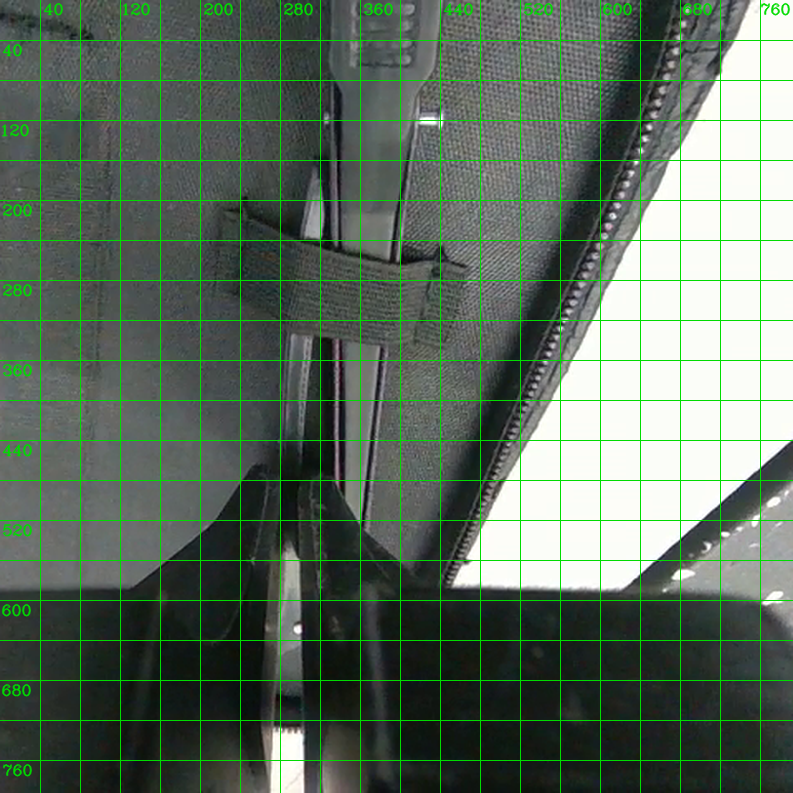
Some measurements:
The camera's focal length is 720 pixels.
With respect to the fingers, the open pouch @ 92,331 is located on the left.
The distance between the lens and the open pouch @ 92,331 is 13.5 centimetres.
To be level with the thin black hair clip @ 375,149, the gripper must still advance 2.0 centimetres.
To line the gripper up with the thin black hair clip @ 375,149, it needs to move 1.6 centimetres right.
